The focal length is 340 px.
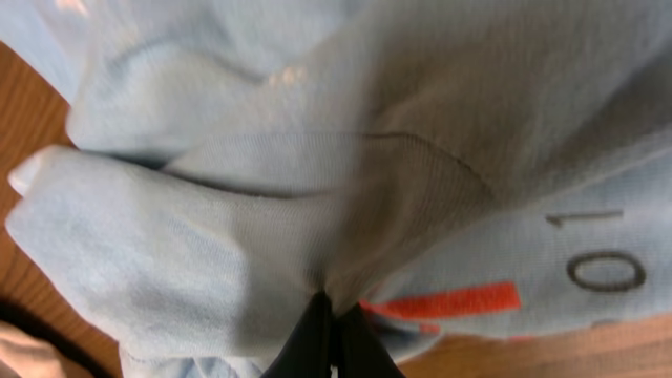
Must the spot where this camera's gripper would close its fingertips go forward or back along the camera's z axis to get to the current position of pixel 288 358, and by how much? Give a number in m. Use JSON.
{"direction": "back", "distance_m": 0.035}

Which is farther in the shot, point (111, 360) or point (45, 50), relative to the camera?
point (111, 360)

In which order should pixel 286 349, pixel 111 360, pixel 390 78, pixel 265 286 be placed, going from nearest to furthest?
pixel 286 349 → pixel 390 78 → pixel 265 286 → pixel 111 360

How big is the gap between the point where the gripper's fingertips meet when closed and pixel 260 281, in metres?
0.04

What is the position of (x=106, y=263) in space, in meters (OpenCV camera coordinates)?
(-0.093, 0.029, 0.136)

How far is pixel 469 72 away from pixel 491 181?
2.9 centimetres

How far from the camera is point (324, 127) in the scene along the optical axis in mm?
109

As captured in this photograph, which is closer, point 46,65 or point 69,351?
point 46,65

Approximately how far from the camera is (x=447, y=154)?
94 millimetres

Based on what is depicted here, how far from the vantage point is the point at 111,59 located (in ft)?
0.40

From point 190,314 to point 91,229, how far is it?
0.05 metres

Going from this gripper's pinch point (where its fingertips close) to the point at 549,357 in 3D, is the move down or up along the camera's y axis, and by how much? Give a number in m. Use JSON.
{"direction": "down", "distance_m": 0.028}

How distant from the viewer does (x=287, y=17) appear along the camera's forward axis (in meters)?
0.10

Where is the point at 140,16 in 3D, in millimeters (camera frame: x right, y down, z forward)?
(-65, -57, 111)

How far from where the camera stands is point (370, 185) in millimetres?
106

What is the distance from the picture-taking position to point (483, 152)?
91mm

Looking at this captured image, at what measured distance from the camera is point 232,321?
12.9 centimetres

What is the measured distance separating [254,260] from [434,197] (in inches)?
2.60

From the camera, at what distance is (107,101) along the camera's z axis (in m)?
0.13

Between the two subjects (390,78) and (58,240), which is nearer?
(390,78)

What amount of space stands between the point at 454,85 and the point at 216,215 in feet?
0.29

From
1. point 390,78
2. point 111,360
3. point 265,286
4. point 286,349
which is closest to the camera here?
point 286,349

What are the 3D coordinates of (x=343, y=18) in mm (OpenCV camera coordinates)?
(2, -50, 99)

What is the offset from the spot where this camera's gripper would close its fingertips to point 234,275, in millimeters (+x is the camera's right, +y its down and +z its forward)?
(-37, -2, 30)

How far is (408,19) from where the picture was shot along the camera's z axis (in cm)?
9.2

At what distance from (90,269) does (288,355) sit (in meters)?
0.12

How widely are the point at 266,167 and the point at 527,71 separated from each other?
82 mm
